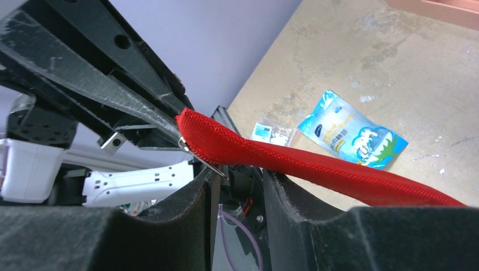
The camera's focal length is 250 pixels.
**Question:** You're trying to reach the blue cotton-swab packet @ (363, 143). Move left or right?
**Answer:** Right.

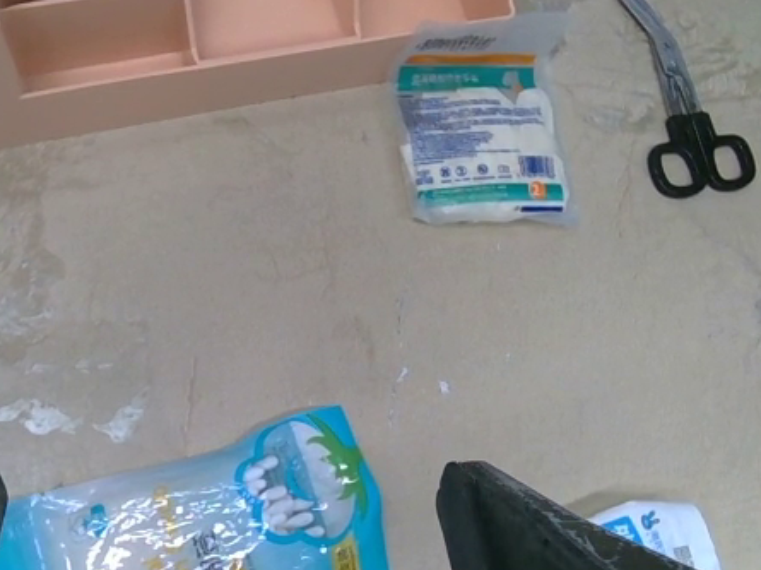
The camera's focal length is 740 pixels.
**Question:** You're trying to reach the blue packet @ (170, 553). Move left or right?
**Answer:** Left.

